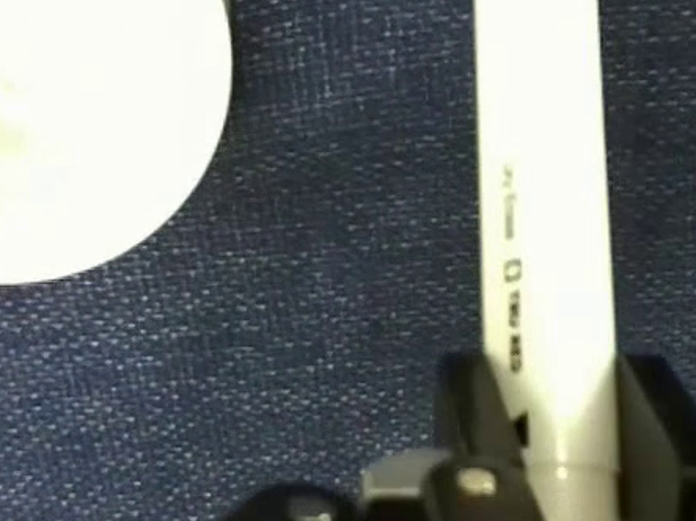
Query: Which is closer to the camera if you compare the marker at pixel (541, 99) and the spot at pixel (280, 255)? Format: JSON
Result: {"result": "marker at pixel (541, 99)"}
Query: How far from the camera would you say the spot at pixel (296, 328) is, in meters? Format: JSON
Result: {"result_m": 0.366}
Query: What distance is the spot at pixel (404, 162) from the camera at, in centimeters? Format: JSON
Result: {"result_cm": 34.2}
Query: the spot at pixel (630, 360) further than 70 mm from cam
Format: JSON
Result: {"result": true}
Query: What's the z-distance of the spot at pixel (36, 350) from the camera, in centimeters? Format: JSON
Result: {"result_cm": 35.9}
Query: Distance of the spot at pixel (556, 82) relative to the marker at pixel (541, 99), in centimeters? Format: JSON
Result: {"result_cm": 0.4}
